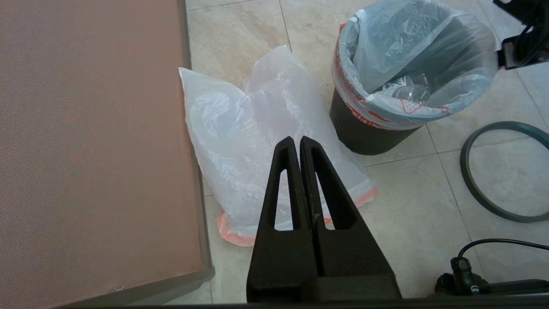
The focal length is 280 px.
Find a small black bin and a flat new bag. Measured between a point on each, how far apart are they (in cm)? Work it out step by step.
Small black bin: at (364, 137), depth ≈ 59.4 cm
Flat new bag: at (257, 129), depth ≈ 63.0 cm
Difference across the image ≈ 23.1 cm
Depth difference = 63.0 - 59.4 = 3.6 cm
Straight-line distance = √(difference across the image² + depth difference²) = √(23.1² + 3.6²) = 23.4 cm
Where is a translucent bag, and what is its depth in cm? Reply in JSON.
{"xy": [411, 56], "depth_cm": 53.7}
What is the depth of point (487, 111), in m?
0.747
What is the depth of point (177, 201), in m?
0.501
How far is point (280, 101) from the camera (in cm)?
64.0
